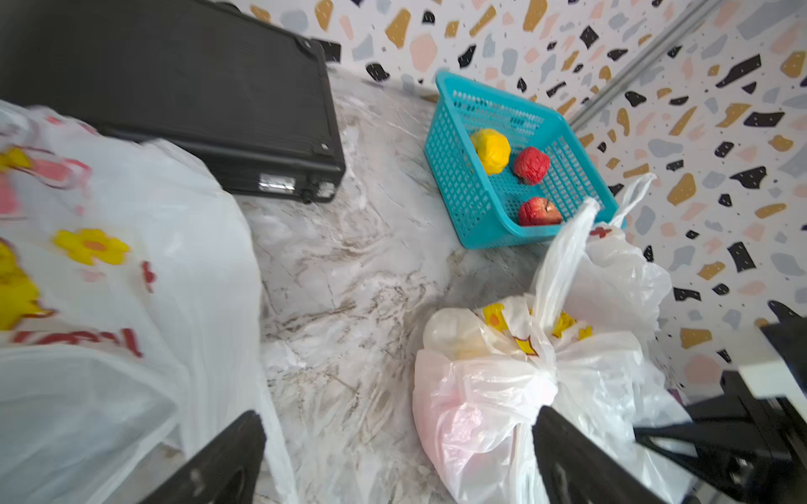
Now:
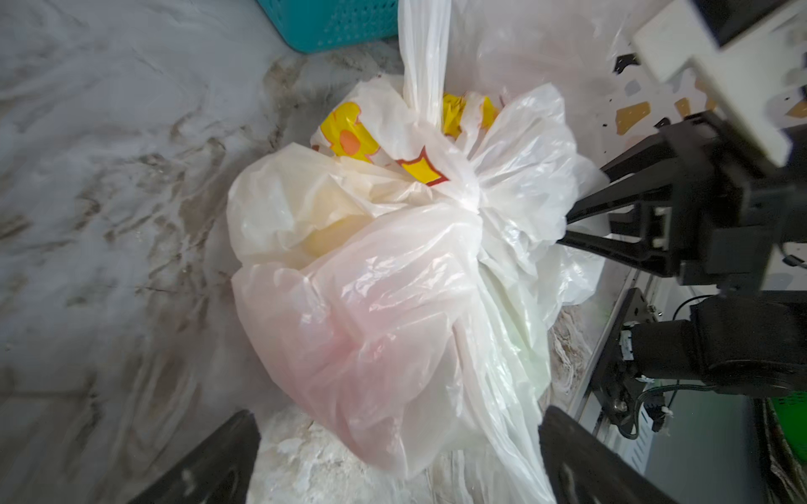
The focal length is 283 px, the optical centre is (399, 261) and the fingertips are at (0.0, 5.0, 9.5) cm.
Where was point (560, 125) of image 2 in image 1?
[623, 356]
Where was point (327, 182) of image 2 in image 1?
[477, 330]
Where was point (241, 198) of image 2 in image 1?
[437, 321]
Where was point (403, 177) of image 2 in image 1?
[514, 344]
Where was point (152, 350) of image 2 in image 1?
[380, 382]
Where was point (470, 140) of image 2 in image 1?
[561, 341]
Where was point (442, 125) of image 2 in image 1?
[552, 329]
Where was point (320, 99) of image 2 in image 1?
[470, 274]
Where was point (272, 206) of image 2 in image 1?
[449, 329]
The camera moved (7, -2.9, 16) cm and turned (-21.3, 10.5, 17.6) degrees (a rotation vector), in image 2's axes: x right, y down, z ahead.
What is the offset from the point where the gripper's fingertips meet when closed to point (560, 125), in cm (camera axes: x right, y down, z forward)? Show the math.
Same point in image 1: (623, 356)
Lens distortion: small, but non-square pixels can throw off triangulation
Estimated depth ≈ 15.4 cm
Right of the camera ≈ 8.8 cm
Down from the camera ≈ -7.0 cm
From the fingertips = (right, down, depth) − fingertips = (8.8, -7.0, 15.4) − (0.0, 5.0, 9.5) = (8.8, -12.0, 5.9) cm
Is that point where the fingertips would close? no
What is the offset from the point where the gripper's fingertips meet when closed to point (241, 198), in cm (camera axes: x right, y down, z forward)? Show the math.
Same point in image 1: (437, 321)
Lens distortion: small
Corrected for the turn = (437, 321) rotated by (21.3, -10.5, -17.6) degrees = (385, 210)
Shift in x = 385 − 241 = 144 px
Pixels from centre = 385 − 399 = -14 px
Depth = (focal length × move right − pixels from centre × move ahead) / shift = (283 × 7 − (-14) × 16) / 144 = (1981 − (-224)) / 144 = 2205 / 144 = 15.3 cm
Right of the camera ≈ -8.6 cm
Down from the camera ≈ -3.2 cm
From the fingertips = (right, down, depth) − fingertips = (-8.6, -3.2, 15.3) − (0.0, 5.0, 9.5) = (-8.6, -8.2, 5.8) cm
Is that point where the fingertips would close? no
